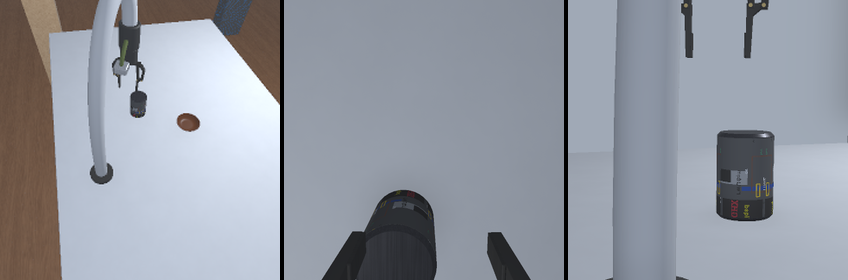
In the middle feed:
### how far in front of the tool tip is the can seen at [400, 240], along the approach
About 9.1 centimeters

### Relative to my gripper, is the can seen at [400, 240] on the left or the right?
Left

